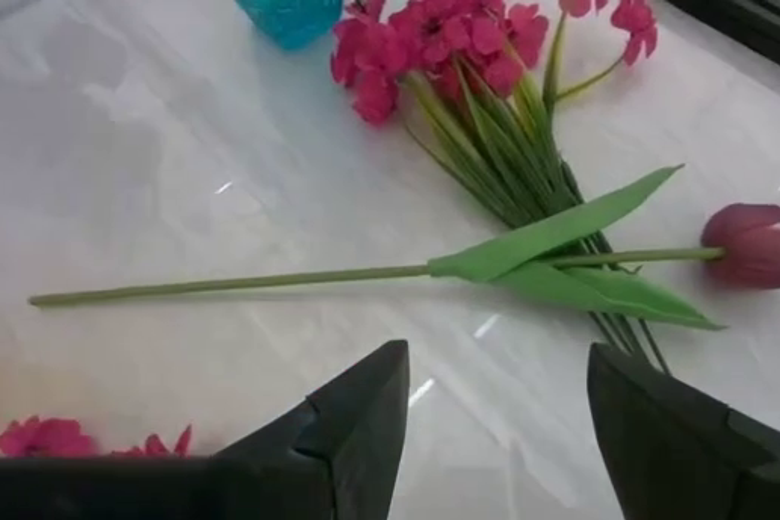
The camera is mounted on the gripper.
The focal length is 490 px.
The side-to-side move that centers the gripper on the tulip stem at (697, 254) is 8.6 cm to the right.
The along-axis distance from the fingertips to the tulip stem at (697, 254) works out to 9.0 cm.
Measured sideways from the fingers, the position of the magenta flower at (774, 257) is 11.0 cm to the right.
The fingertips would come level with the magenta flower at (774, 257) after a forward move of 7.8 cm.
